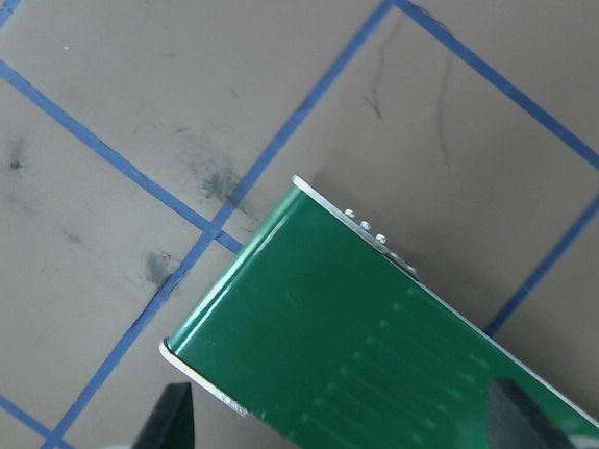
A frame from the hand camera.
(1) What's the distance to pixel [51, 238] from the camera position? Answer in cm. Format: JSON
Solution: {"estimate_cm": 41.0}
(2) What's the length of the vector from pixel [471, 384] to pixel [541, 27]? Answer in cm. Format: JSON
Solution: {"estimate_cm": 28.5}
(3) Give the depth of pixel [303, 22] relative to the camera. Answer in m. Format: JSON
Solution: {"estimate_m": 0.383}
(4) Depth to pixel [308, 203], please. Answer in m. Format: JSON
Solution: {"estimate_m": 0.333}
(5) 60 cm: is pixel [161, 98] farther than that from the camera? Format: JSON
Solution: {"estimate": false}
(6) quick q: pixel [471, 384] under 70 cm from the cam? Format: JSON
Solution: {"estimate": true}
